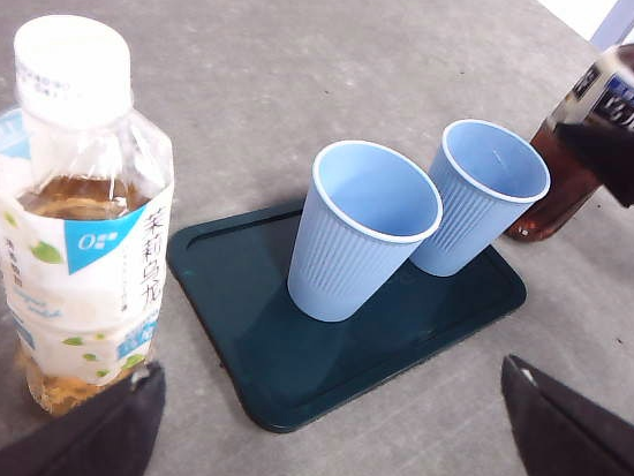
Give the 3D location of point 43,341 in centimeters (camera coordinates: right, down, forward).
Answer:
(-11.3, 4.3, 22.2)

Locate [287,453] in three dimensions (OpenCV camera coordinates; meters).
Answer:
(-0.017, 0.129, 0.311)

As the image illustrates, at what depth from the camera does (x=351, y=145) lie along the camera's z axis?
0.334 metres

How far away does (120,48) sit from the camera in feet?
0.526

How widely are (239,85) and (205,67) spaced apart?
39 mm

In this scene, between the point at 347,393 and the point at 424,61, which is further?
the point at 424,61

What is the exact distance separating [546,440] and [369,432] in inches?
9.95

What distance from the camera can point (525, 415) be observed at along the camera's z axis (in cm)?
10.4

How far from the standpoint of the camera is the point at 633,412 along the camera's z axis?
40.7cm

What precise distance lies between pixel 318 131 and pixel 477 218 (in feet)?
0.699

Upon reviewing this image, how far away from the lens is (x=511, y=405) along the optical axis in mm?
112

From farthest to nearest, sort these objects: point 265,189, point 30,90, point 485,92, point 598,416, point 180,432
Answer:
1. point 485,92
2. point 265,189
3. point 180,432
4. point 30,90
5. point 598,416

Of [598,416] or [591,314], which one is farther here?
[591,314]

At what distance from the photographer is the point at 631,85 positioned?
371 mm

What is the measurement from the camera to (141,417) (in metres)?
0.109

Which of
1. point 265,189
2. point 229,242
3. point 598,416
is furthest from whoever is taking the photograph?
point 265,189

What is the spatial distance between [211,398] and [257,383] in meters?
0.029

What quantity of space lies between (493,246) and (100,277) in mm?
385

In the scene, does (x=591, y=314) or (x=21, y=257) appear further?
(x=591, y=314)

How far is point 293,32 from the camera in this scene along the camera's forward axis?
0.634 m

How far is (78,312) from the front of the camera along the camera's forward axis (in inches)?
7.99

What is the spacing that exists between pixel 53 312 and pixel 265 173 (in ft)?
0.919

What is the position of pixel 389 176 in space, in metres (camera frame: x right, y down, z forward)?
(0.048, -0.041, 0.350)
